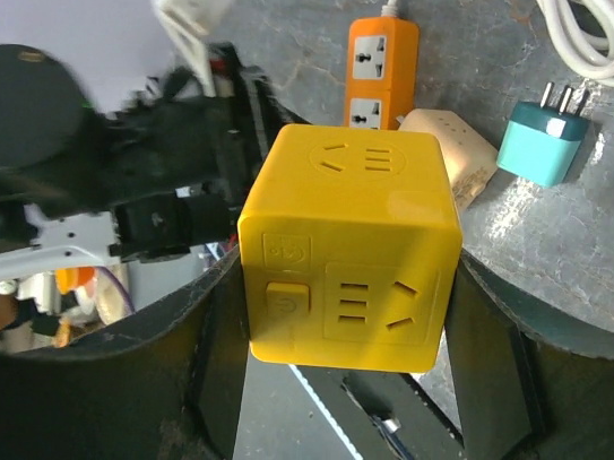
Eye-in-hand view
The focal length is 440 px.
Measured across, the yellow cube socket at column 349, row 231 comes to 58 millimetres.
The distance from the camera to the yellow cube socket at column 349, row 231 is 114 millimetres.
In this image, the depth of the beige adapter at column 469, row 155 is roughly 283 millimetres.
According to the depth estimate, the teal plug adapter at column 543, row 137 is 270 millimetres from the camera.
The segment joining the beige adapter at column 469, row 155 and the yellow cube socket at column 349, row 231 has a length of 187 millimetres.
